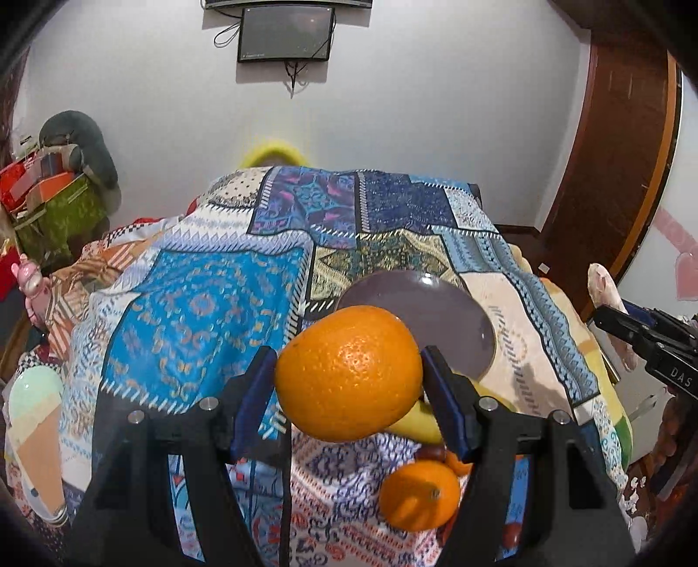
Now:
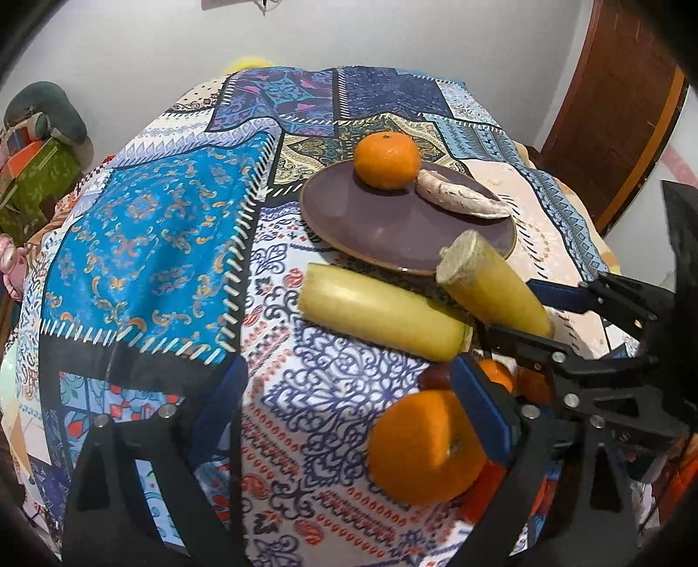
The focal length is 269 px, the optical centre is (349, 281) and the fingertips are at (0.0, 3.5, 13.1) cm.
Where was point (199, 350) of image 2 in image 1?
[257, 428]
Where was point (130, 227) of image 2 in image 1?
[193, 321]
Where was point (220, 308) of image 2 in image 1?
[273, 399]
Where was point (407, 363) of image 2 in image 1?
[407, 443]
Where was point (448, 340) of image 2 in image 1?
[435, 430]
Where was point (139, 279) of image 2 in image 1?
[206, 369]
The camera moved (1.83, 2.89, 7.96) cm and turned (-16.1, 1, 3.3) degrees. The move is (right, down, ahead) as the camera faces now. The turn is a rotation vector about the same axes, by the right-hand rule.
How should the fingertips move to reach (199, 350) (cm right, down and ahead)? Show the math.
In image 1: (257, 428)
Lens distortion: too large to triangulate
Depth ≈ 15.1 cm
Right of the camera ≈ -9.8 cm
Down from the camera ≈ 4.5 cm
Offset = (right, down, depth) − fingertips = (-9.8, 4.5, 15.1) − (0.0, 3.5, 13.1) = (-9.8, 1.0, 2.0) cm
Between the fingers? no
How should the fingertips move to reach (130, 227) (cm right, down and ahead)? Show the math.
In image 1: (193, 321)
Lens distortion: too large to triangulate
Depth ≈ 17.0 cm
Right of the camera ≈ -18.8 cm
Down from the camera ≈ -4.7 cm
Offset = (right, down, depth) − fingertips = (-18.8, -4.7, 17.0) − (0.0, 3.5, 13.1) = (-18.8, -8.2, 3.9) cm
Between the fingers? no
